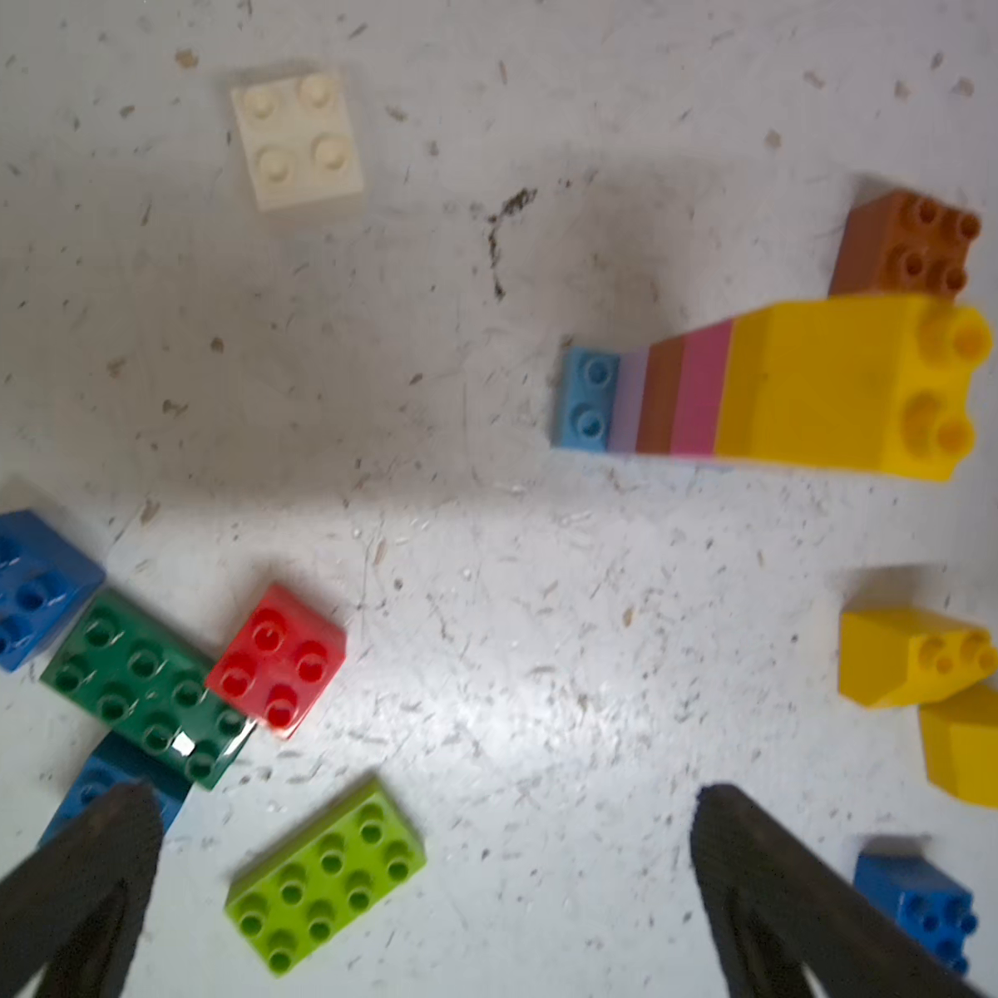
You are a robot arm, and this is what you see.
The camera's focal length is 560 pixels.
If y grows downward from the top of the photo, does the lime brick near <325, 873> have a smaller y than the white brick near <296, 139>?
No.

If the white brick near <296, 139> were knocked straight sideways toward the closer of the photo's left and right edges, which edge would it head for, left or right?
Left.

